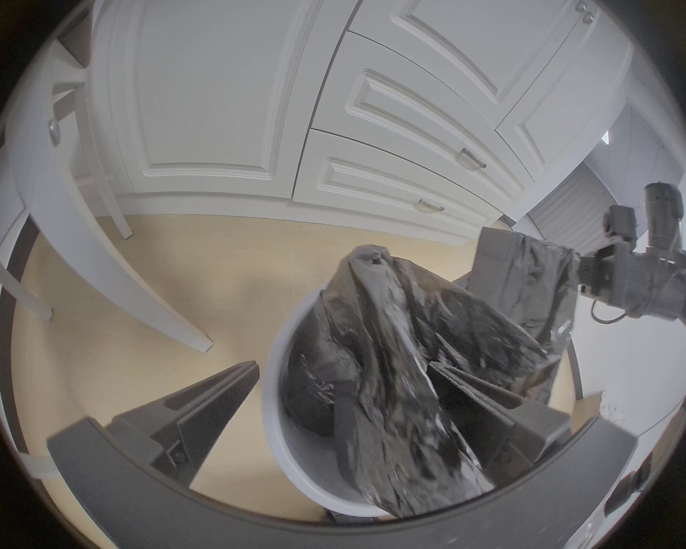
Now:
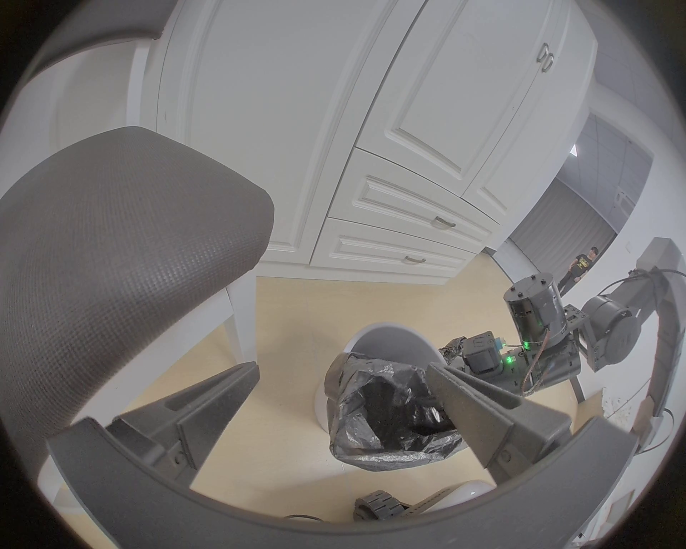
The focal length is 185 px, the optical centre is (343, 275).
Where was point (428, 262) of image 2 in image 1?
[448, 212]
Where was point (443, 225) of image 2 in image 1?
[470, 163]
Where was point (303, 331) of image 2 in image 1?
[278, 283]
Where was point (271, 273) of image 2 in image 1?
[244, 212]
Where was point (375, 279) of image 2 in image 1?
[379, 228]
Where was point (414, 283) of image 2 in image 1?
[426, 239]
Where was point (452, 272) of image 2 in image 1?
[473, 231]
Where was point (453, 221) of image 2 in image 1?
[483, 160]
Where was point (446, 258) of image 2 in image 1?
[468, 211]
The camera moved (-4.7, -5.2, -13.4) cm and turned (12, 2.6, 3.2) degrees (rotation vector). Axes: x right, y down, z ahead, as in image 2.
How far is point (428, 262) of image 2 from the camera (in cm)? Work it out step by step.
Match in image 1: (448, 212)
Lens distortion: too large to triangulate
Estimated depth ≈ 74.4 cm
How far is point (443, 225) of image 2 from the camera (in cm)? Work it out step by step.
Match in image 1: (470, 163)
Lens distortion: too large to triangulate
Estimated depth ≈ 58.8 cm
